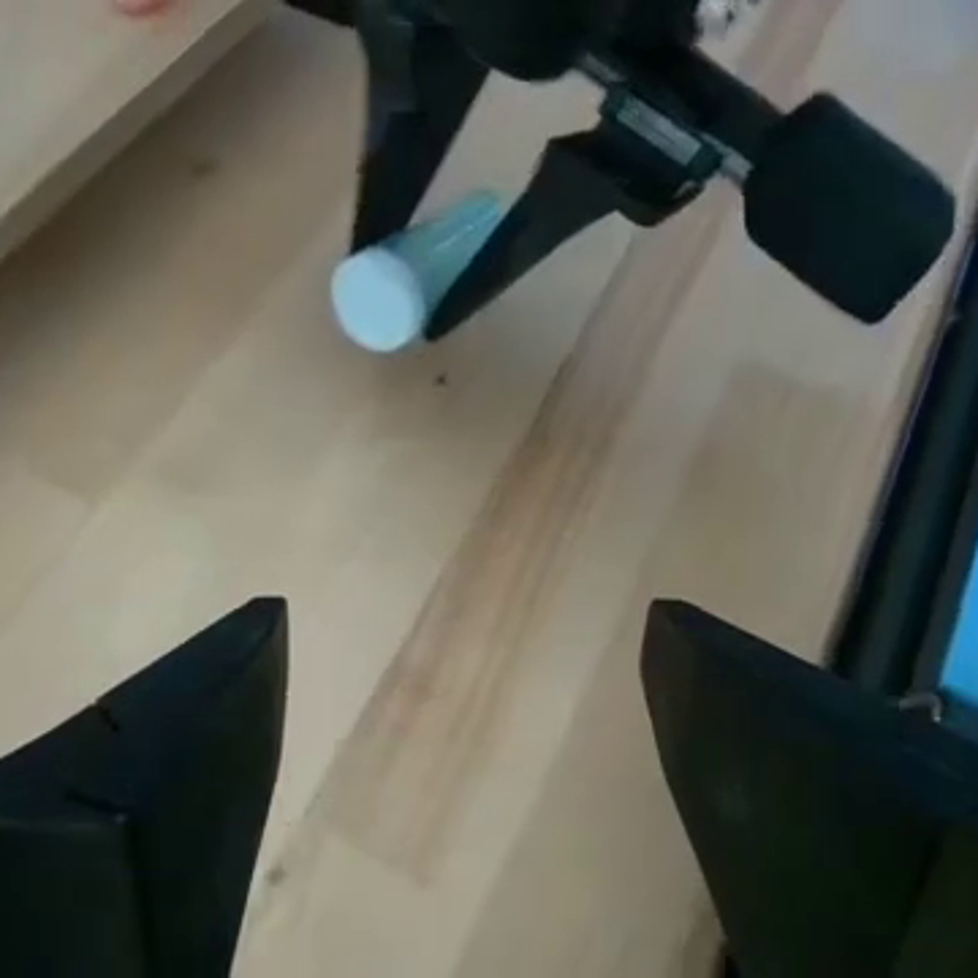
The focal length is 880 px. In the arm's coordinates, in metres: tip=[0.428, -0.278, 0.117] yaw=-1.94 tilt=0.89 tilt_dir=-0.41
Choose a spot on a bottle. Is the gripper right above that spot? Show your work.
Bottle: pixel (419, 262)
Spot straight below the gripper: (405, 825)
Error right in the image ≈ 0.002 m
Error up in the image ≈ 0.135 m
Image right, in the arm's axes = (cos(yaw), sin(yaw)) = (cos(-1.94), sin(-1.94)) = (-0.361, -0.933)
Image up, in the arm's axes = (-sin(yaw), cos(yaw)) = (0.933, -0.361)
Move = error right × image right + error up × image up = 0.002 × (-0.361, -0.933) + 0.135 × (0.933, -0.361) = (0.125, -0.051) m
New position = tip + move = (0.428, -0.278) + (0.125, -0.051) = (0.553, -0.329) m
Length of the move = √(0.125² + (-0.051)²) = 0.135 m
Lined up (within 0.02 m)? 0.135 ≥ 0.02, so no
